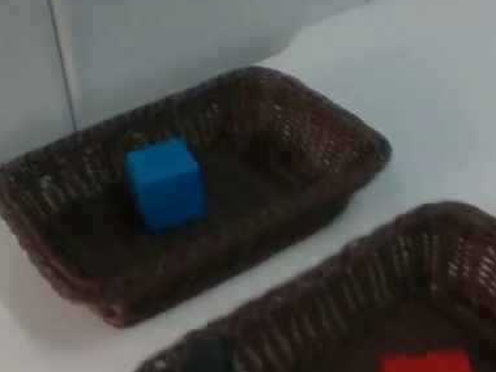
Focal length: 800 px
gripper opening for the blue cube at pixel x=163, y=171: 5.4 centimetres
